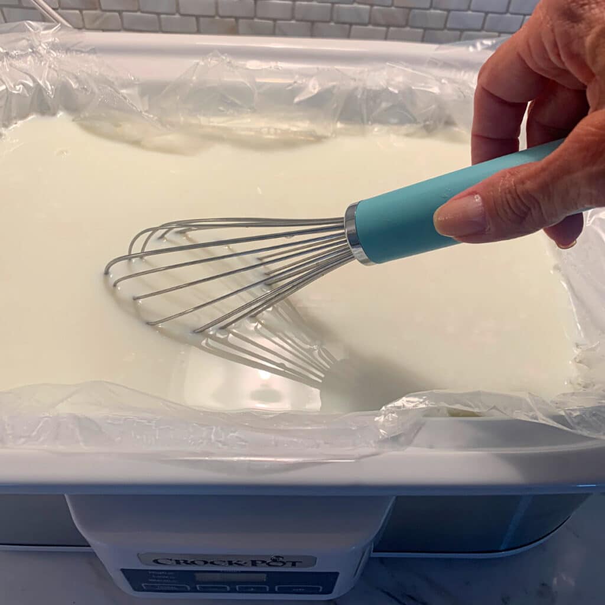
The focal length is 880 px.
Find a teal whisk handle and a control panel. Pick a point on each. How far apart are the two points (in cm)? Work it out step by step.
Teal whisk handle: at (418, 208), depth ≈ 40.0 cm
Control panel: at (230, 582), depth ≈ 43.1 cm
Gap across the image ≈ 19.9 cm
Depth gap = 43.1 − 40.0 = 3.1 cm
Distance = √(gap across the image² + depth gap²) = √(19.9² + 3.1²) = 20.1 cm
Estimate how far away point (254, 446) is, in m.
0.38
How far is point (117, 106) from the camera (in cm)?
55.6
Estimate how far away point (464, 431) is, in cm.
39.6
